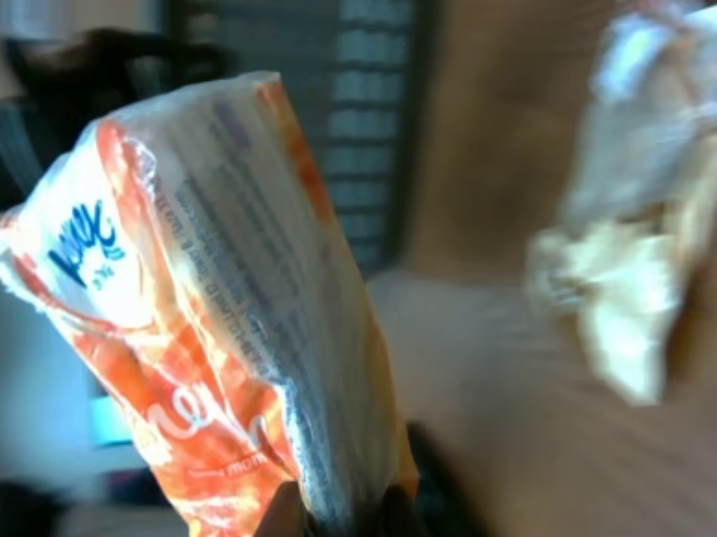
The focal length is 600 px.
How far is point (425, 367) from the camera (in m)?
0.664
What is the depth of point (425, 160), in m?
0.649
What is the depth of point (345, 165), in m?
0.608
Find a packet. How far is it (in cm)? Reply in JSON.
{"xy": [682, 110], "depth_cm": 29.3}
